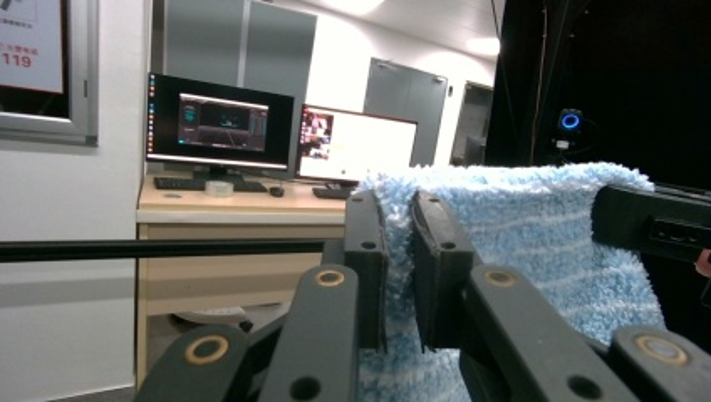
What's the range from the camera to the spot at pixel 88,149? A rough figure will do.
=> 1044 millimetres
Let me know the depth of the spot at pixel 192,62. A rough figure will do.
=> 1683 millimetres
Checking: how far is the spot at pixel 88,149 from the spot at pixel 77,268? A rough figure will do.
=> 371 millimetres
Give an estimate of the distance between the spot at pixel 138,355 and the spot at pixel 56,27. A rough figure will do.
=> 1045 millimetres
